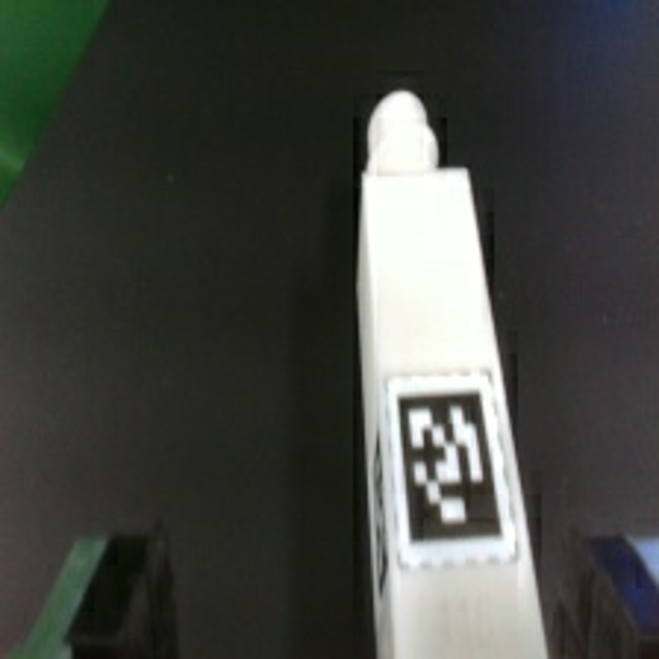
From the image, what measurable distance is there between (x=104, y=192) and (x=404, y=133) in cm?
10.9

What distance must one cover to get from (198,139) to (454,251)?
0.11 metres

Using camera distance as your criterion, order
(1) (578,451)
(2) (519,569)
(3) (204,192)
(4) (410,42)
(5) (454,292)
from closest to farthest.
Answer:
(2) (519,569), (5) (454,292), (1) (578,451), (3) (204,192), (4) (410,42)

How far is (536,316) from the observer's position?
0.508ft

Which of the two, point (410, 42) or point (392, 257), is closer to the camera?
point (392, 257)

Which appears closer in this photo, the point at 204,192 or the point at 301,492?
the point at 301,492

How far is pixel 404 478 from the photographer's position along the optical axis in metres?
0.10

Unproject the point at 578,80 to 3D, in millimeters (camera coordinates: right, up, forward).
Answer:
(102, 57, 195)

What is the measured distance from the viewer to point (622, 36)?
20.6 centimetres

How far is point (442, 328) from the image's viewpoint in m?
0.12

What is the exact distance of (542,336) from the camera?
0.15 meters

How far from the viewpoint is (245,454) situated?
0.449 feet

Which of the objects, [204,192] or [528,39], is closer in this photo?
[204,192]

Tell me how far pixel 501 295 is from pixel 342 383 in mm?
58

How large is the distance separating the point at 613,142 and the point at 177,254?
0.17m

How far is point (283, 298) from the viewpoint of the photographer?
156mm

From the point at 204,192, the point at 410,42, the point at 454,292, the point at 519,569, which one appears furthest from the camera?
the point at 410,42

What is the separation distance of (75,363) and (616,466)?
165mm

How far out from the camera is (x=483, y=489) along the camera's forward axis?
10.1 cm

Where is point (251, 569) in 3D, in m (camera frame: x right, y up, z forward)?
(-0.022, -0.037, 0.126)

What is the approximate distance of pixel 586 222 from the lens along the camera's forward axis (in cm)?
16.9

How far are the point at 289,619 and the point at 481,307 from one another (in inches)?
2.64

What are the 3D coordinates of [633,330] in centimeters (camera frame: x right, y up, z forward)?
(9.9, -0.1, 15.3)
